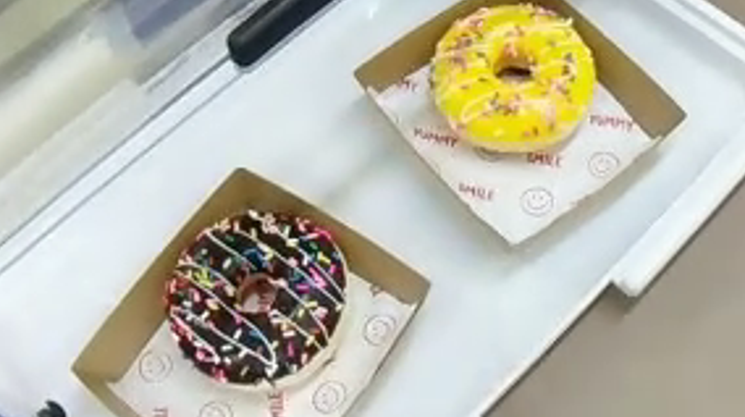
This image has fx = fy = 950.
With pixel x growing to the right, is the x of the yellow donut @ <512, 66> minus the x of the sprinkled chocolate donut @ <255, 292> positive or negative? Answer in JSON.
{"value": "positive"}
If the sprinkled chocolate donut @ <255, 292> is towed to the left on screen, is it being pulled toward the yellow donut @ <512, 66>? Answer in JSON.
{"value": "no"}
